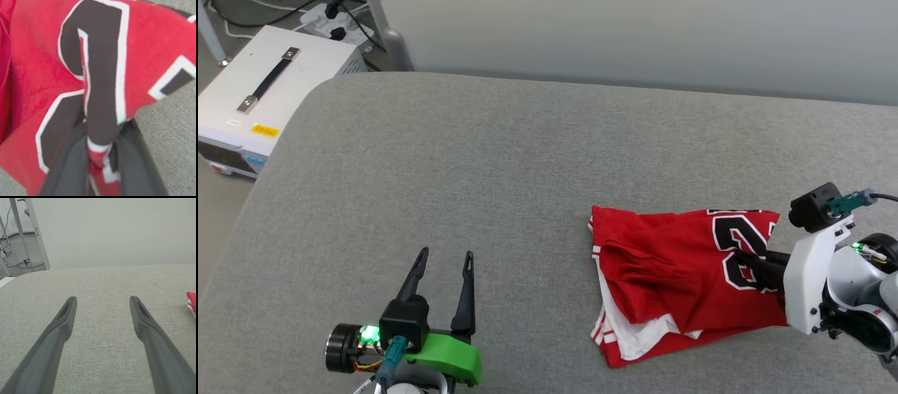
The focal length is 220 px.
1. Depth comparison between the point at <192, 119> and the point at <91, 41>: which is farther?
the point at <192, 119>
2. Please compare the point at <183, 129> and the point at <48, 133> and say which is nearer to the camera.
the point at <48, 133>
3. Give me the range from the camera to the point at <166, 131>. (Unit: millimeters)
182 mm
